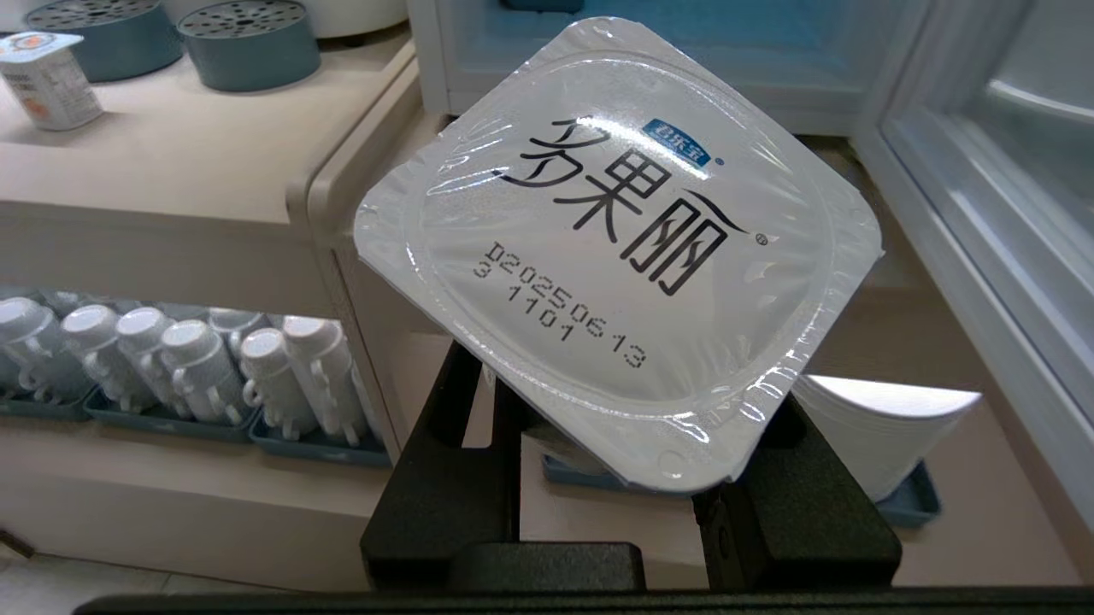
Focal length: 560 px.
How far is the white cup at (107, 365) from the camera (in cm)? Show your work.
Real size ≈ 16.4 cm
Opposite edges: (80, 308), (129, 412)
Size in the image = sqrt((129 - 80)^2 + (412 - 308)^2) = 115 px
Depth = focal length * real size / size in the image = 560 * 16.4 / 115 = 79.9 cm
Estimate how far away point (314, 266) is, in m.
0.409
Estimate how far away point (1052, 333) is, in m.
0.228
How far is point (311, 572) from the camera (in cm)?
91.5
